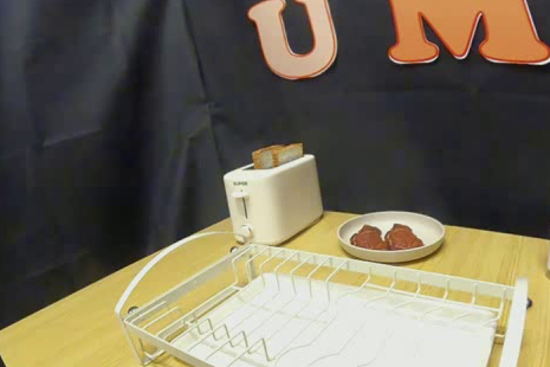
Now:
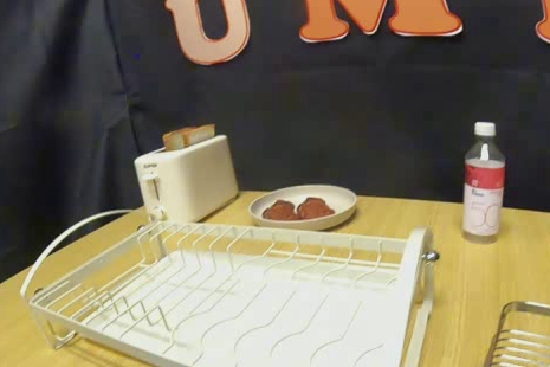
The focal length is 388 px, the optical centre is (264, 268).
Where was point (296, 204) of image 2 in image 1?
[383, 230]
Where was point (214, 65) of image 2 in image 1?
[300, 81]
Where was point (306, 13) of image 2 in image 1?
[395, 33]
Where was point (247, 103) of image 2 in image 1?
[333, 122]
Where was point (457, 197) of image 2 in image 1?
[543, 234]
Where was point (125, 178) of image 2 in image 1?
[207, 188]
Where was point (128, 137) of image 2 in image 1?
[209, 148]
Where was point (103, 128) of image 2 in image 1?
[185, 137]
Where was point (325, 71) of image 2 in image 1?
[412, 94]
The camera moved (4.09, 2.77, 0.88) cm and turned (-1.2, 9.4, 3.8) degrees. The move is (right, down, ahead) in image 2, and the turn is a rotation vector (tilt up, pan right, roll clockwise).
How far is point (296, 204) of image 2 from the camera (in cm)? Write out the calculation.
In image 1: (383, 230)
Lens distortion: too large to triangulate
Estimated depth ≈ 71.2 cm
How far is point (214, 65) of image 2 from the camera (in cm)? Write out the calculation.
In image 1: (300, 81)
Lens distortion: too large to triangulate
Estimated depth ≈ 81.5 cm
